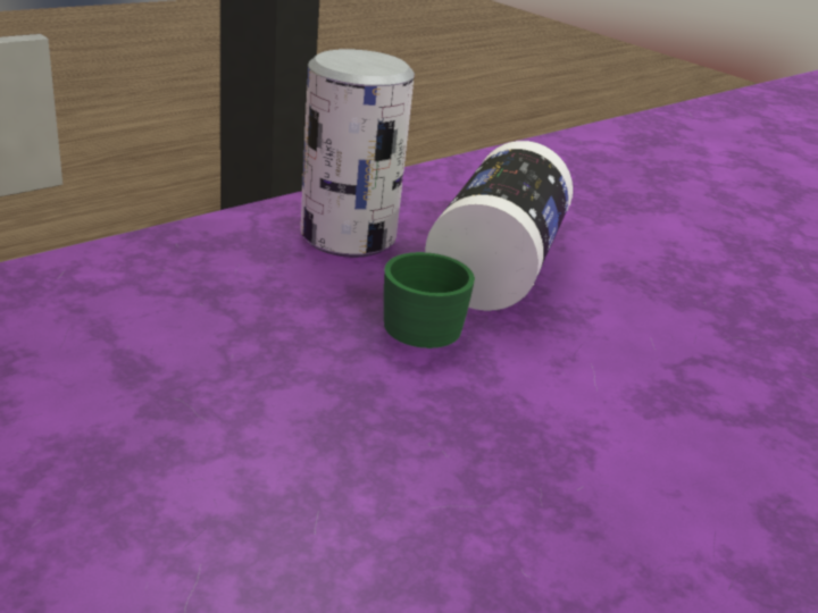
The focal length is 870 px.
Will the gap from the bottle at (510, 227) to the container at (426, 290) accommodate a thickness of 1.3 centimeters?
No.
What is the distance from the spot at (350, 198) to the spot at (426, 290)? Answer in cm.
~8.1 centimeters.
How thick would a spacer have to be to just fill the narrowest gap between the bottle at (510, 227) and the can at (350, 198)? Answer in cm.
~3.6 centimeters.
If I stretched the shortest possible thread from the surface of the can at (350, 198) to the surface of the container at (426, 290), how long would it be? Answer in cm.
~6.0 centimeters.
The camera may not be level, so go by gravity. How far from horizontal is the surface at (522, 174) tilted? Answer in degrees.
~10°.
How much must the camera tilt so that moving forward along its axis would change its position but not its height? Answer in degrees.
~30°.
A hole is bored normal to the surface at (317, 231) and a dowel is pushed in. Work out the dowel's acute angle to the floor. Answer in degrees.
~0°.
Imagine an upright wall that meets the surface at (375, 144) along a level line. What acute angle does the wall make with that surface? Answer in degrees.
~0°.
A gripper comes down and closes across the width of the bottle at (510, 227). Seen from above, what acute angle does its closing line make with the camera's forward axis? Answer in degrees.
~71°.
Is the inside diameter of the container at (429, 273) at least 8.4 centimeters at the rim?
No.
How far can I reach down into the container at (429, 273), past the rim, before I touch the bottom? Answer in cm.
~3.4 centimeters.
